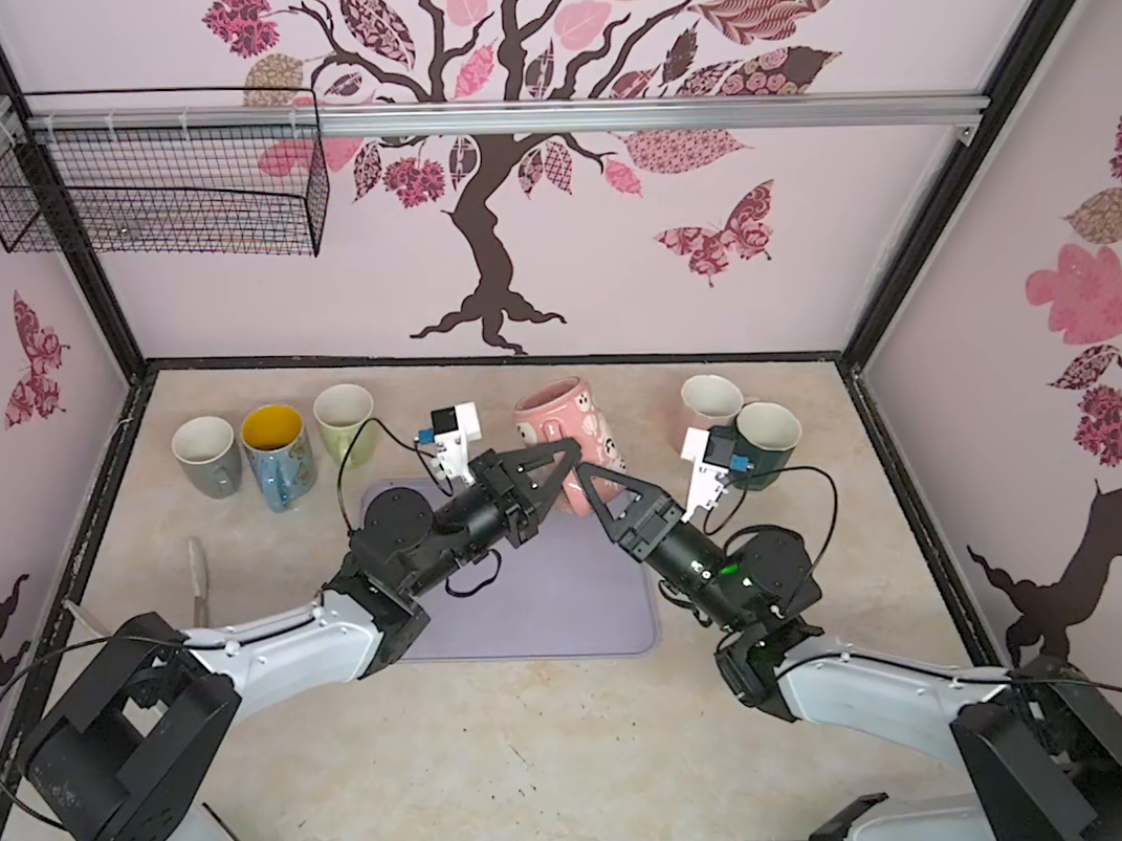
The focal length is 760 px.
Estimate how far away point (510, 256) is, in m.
1.15
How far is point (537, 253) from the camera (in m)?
1.15
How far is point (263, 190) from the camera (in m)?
0.81
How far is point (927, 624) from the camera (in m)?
0.96
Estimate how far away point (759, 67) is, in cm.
92.1
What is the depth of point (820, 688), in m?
0.61
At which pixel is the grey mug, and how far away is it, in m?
(205, 445), 1.028 m
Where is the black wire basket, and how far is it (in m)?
(179, 173), 0.969 m
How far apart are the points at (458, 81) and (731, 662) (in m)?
0.73
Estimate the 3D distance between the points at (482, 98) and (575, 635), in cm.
67.3
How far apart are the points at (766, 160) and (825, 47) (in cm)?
15.6
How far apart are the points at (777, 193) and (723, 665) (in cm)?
70.8
